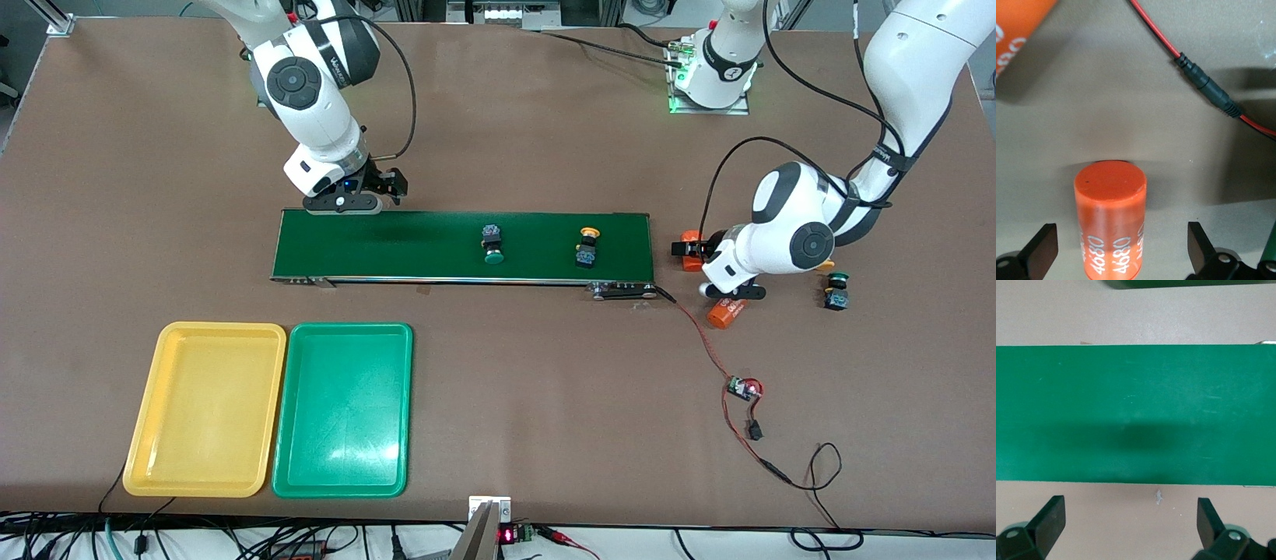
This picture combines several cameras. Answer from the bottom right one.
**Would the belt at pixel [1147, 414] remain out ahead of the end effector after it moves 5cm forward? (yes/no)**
yes

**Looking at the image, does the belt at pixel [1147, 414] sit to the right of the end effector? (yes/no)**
yes

